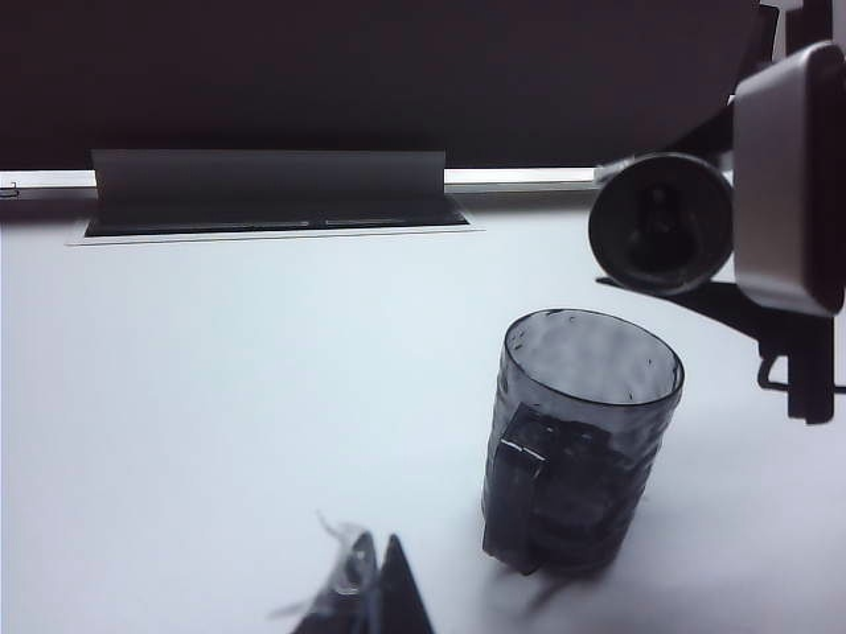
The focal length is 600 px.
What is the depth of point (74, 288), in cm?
46.1
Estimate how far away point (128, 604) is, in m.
0.243
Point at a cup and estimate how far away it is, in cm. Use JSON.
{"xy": [588, 383], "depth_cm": 30.3}
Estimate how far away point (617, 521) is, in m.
0.265
